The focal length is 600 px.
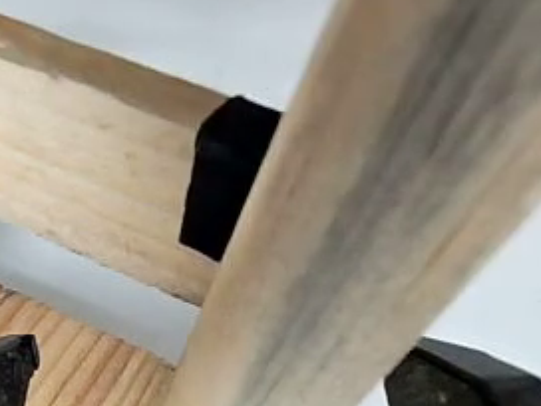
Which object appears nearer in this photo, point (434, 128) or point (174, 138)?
point (434, 128)

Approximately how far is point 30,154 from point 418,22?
55 millimetres

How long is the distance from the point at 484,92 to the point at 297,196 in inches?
0.63

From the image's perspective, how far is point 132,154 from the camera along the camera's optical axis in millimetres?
76

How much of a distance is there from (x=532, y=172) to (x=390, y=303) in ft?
0.051

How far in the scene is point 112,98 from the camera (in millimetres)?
73

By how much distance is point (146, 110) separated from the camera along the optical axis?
7.2cm

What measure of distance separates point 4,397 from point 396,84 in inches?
2.61

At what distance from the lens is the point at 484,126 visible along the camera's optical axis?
5.1 cm

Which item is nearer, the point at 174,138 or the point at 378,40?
the point at 378,40

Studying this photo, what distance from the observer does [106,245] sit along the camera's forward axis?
85mm

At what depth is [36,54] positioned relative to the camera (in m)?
0.077

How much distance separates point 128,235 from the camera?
0.083 meters

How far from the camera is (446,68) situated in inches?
1.94

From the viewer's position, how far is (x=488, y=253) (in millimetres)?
58

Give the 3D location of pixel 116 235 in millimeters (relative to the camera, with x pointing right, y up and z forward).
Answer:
(-22, -4, 84)

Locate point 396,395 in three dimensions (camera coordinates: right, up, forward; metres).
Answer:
(0.019, -0.028, 0.089)

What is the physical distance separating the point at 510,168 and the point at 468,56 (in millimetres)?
10

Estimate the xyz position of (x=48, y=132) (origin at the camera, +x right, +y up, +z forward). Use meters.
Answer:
(-0.029, 0.009, 0.079)

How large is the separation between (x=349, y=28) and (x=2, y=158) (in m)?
0.056

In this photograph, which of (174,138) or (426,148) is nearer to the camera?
(426,148)
